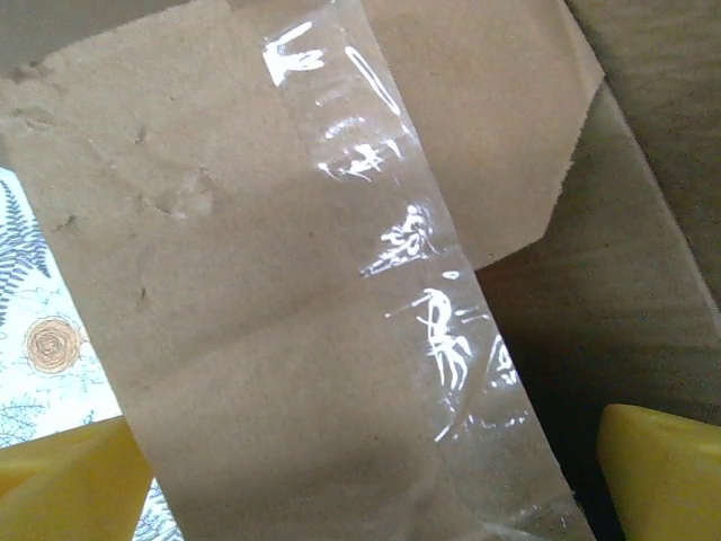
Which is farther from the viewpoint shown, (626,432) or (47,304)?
(47,304)

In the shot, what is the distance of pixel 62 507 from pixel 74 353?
26.5 centimetres

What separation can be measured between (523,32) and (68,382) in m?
0.326

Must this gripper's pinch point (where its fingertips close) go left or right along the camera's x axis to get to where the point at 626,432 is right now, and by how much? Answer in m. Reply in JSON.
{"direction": "right", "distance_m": 0.048}

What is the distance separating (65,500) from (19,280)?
29.5 centimetres

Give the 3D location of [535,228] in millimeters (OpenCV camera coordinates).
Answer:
(43, -11, 111)

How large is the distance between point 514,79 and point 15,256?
33.5cm

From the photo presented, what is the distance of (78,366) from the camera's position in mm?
289

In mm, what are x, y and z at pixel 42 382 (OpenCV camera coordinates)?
(-215, 74, 289)

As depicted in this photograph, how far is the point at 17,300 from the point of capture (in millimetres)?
294

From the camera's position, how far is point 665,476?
7.3 cm

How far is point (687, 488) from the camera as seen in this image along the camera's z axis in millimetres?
68

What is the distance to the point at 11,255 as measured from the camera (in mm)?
297

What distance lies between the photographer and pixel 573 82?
11.7cm

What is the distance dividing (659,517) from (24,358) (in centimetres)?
35.3

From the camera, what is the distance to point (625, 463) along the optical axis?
8.4 cm

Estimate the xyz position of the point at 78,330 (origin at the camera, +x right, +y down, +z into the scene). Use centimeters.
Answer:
(-19.2, 4.0, 29.1)

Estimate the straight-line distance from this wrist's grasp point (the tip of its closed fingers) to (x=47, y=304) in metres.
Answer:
0.295

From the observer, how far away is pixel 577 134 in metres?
0.116

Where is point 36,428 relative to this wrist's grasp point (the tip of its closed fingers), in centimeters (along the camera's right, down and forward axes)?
(-21.8, 7.0, 19.3)

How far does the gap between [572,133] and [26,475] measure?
139mm

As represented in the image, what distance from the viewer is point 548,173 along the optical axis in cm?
11.3

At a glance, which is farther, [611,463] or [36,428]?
[36,428]
